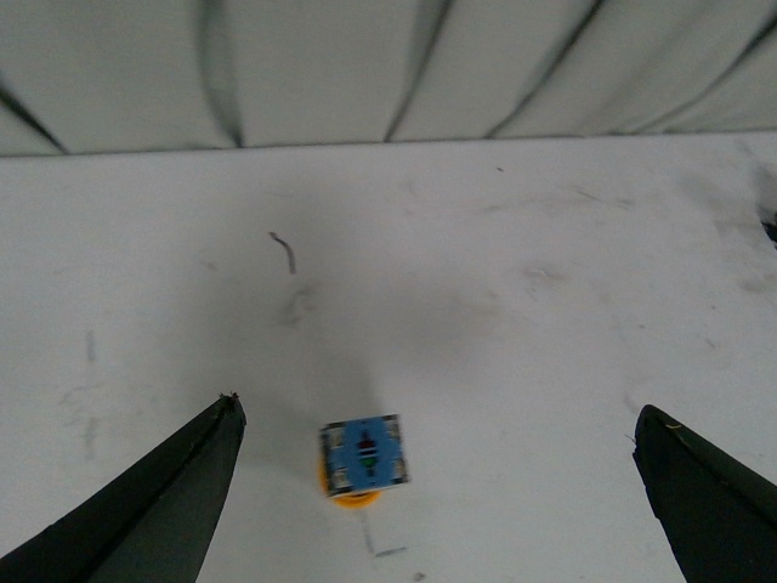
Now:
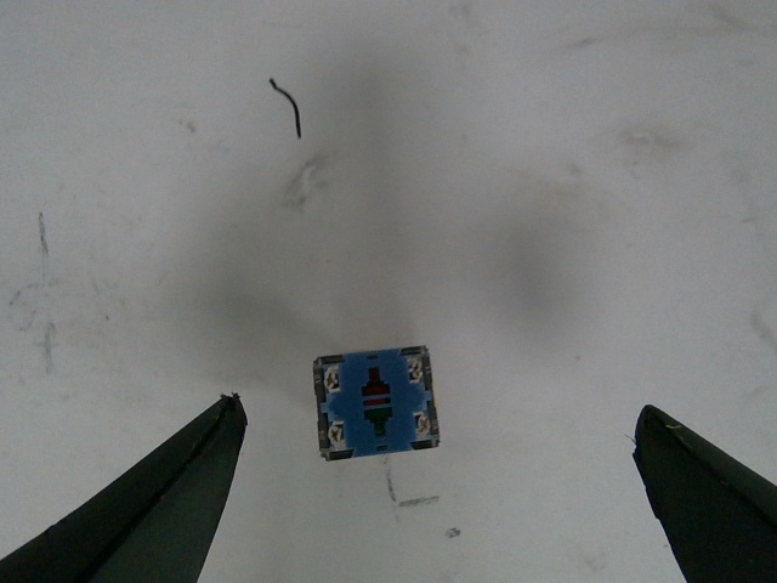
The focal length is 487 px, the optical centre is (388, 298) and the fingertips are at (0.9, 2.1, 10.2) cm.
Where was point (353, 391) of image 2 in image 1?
[351, 446]
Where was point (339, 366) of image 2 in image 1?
[341, 429]
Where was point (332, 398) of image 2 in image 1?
[336, 453]
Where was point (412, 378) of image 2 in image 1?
[389, 436]
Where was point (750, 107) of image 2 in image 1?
[607, 252]
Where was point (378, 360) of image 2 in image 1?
[366, 424]
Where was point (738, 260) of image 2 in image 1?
[610, 356]
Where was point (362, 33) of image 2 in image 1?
[336, 200]
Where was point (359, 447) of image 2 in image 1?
[358, 483]
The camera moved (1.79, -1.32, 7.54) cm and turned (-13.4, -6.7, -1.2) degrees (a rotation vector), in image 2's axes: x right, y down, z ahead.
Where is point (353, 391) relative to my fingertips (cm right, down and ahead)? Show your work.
Same point in image 1: (351, 446)
Lens distortion: small
Corrected for the turn = (351, 446) rotated by (13.4, 6.7, 1.2) degrees = (407, 327)
Parallax in y = 327 − 391 = -64 px
Pixels from centre = 327 − 298 = 29 px
Depth = (focal length × move down − pixels from centre × move ahead) / parallax = (487 × (-1.32) − 29 × 7.54) / (-64) = (-642.84 − 218.66) / (-64) = -861.5 / (-64) = 13.5 cm
Right of the camera = (x − centre x) × depth / focal length = (353 − 388) × 13.5 / 487 = -1.0 cm
Down from the camera = (y − centre y) × depth / focal length = (391 − 298) × 13.5 / 487 = 2.6 cm
From the fingertips = (right, down, depth) − fingertips = (-1.0, 2.6, 13.5) − (0.9, 2.1, 10.2) = (-1.9, 0.5, 3.3) cm
Is that point where the fingertips would close? no
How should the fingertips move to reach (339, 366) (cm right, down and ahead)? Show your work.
Same point in image 1: (341, 429)
Lens distortion: small
Corrected for the turn = (341, 429) rotated by (13.4, 6.7, 1.2) degrees = (398, 311)
Parallax in x = 398 − 339 = 59 px
Pixels from centre = 398 − 388 = 10 px
Depth = (focal length × move right − pixels from centre × move ahead) / parallax = (487 × 1.79 − 10 × 7.54) / 59 = (871.73 − 75.4) / 59 = 796.33 / 59 = 13.5 cm
Right of the camera = (x − centre x) × depth / focal length = (339 − 388) × 13.5 / 487 = -1.4 cm
Down from the camera = (y − centre y) × depth / focal length = (366 − 298) × 13.5 / 487 = 1.9 cm
From the fingertips = (right, down, depth) − fingertips = (-1.4, 1.9, 13.5) − (0.9, 2.1, 10.2) = (-2.3, -0.2, 3.3) cm
Is that point where the fingertips would close? no
